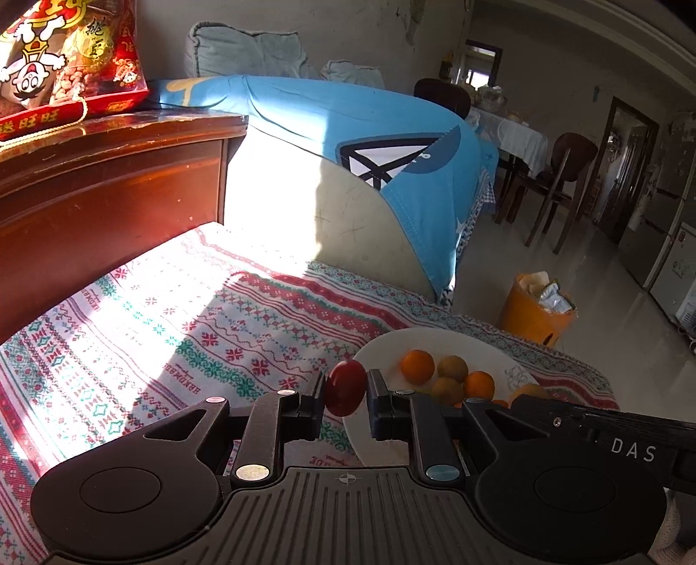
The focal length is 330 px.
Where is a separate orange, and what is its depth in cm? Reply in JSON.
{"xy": [416, 365], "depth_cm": 26.9}
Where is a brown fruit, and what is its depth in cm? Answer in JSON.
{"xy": [453, 367], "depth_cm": 27.0}
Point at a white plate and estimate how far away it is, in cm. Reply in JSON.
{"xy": [383, 353], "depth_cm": 28.8}
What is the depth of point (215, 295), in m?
0.317
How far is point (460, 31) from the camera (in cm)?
254.1
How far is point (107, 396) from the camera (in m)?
0.187
